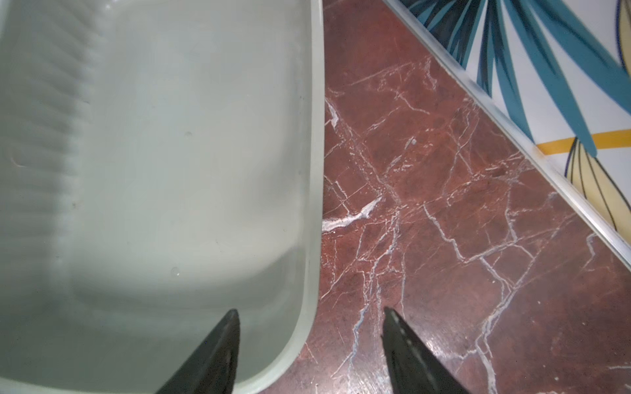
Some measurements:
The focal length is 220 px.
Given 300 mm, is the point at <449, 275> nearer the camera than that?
Yes.

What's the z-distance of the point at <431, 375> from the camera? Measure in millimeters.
About 61 mm.

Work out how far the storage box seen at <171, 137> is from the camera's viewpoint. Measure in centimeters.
About 22.1 cm.

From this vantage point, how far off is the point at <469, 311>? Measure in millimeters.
About 180 mm.

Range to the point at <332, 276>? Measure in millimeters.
About 191 mm.

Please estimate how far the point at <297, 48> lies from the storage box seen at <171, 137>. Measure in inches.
About 6.0 in.

